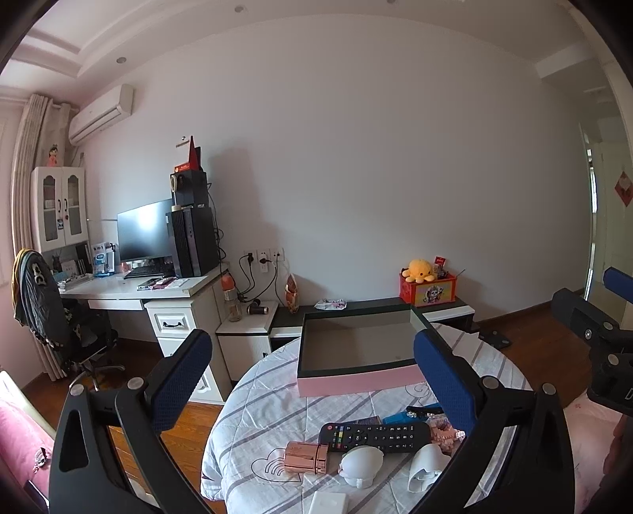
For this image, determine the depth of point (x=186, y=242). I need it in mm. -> about 1169 millimeters
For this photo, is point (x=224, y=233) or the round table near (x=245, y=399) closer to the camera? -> the round table near (x=245, y=399)
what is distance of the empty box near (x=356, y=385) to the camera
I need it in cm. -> about 37.6 centimeters
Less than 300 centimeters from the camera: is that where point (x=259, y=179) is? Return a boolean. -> true
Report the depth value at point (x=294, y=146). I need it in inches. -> about 54.8 inches
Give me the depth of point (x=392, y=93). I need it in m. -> about 1.293 meters
